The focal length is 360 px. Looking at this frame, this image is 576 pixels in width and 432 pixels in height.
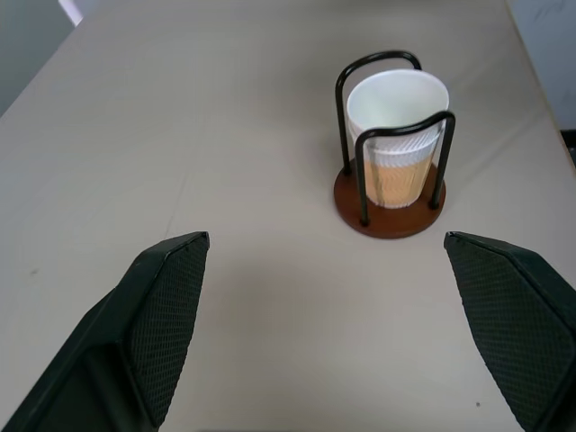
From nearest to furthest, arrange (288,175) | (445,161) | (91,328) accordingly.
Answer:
1. (91,328)
2. (445,161)
3. (288,175)

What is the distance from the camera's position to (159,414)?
0.070 m

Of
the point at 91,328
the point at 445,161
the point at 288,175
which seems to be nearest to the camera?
the point at 91,328

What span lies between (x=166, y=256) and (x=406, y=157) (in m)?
0.217

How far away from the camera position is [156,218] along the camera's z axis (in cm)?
39.8

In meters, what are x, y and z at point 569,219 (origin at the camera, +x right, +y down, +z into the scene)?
(0.236, 0.001, 0.294)

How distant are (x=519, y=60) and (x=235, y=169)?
1.152 ft

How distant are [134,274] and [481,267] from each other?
0.079 metres

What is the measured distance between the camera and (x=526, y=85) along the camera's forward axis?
380 mm

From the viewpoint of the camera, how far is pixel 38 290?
38.2 cm

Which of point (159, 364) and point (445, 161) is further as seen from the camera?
point (445, 161)

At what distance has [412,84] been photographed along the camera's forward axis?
274 millimetres

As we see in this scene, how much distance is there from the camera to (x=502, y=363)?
3.02 inches

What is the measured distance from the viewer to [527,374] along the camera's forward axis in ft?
0.225

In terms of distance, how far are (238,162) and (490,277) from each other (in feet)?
1.175

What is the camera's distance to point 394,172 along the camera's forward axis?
0.270 m

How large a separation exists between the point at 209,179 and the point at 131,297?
1.169ft

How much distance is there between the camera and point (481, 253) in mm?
86

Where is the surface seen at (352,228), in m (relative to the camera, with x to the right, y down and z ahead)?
(0.060, 0.010, 0.333)

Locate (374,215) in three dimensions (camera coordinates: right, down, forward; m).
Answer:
(0.079, -0.002, 0.325)

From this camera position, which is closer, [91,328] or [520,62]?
[91,328]

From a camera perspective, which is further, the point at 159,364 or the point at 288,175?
the point at 288,175

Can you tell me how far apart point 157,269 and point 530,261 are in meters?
0.078
